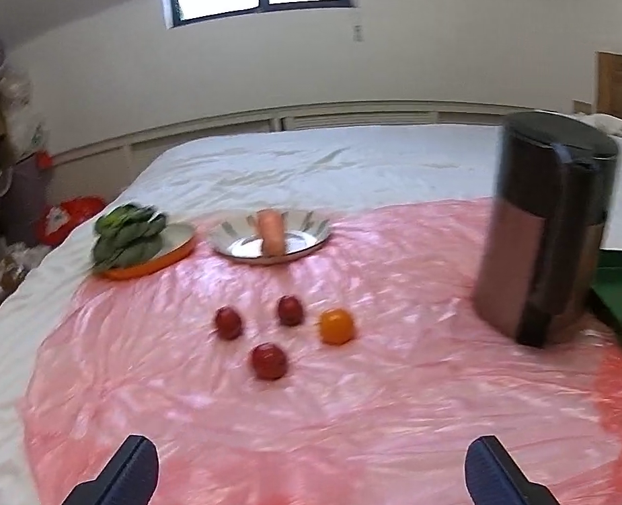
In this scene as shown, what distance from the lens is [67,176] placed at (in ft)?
6.686

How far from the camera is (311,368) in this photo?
0.371 metres

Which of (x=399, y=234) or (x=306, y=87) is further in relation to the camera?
(x=306, y=87)

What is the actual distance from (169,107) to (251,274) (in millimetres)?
1765

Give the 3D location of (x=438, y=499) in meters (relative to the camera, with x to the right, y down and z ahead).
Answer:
(0.081, 0.151, 0.214)

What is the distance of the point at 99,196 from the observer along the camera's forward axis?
2107mm

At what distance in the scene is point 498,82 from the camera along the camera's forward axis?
77.55 inches

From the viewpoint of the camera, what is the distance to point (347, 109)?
205.4 centimetres

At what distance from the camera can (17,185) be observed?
171.4cm

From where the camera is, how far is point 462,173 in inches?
36.50

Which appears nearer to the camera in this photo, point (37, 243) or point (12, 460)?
point (12, 460)

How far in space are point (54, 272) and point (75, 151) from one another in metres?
1.712

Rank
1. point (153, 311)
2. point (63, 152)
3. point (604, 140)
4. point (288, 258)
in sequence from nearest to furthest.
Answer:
point (604, 140)
point (153, 311)
point (288, 258)
point (63, 152)

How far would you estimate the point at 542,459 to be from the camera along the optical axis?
0.230 m

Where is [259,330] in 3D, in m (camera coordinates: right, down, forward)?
(-0.055, 0.082, 0.429)

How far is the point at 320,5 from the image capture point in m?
1.867

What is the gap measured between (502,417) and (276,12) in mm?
2071

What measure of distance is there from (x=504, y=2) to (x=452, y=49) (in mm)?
455

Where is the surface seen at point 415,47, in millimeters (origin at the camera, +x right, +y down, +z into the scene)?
(527, -1083, 1908)

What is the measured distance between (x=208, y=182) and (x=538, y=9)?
2108 mm

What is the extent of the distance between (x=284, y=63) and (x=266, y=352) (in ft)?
6.205

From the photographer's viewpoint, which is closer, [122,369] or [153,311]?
[122,369]

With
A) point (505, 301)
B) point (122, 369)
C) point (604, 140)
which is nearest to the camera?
point (604, 140)
